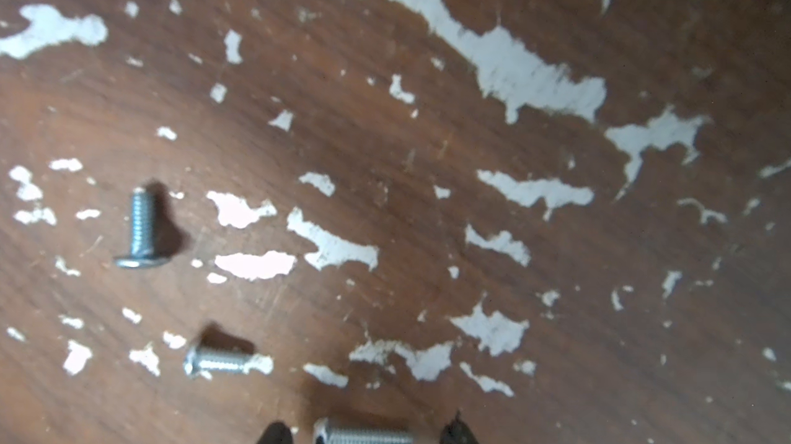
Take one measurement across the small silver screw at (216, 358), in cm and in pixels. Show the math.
True span ≈ 1.6 cm
Opposite edges: (184, 360), (256, 356)
Span in pixels = sqrt((256 - 184)^2 + (360 - 356)^2) = 72 px
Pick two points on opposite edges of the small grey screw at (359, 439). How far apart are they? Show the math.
True span ≈ 2.4 cm
Opposite edges: (314, 439), (411, 439)
Span in pixels = 411 - 314 = 97 px
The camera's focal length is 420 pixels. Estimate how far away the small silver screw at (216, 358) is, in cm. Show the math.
Distance = focal length * true span / span in pixels = 420 * 1.6 / 72 = 9.3 cm
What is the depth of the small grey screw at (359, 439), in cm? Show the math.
Distance = focal length * true span / span in pixels = 420 * 2.4 / 97 = 10.4 cm
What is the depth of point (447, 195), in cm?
9.1
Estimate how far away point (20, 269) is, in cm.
10.2
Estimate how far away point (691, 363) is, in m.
0.095
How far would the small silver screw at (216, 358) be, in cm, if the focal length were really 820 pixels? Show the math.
Distance = focal length * true span / span in pixels = 820 * 1.6 / 72 = 18.2 cm
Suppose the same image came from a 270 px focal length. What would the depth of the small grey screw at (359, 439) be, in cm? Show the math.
Distance = focal length * true span / span in pixels = 270 * 2.4 / 97 = 6.7 cm
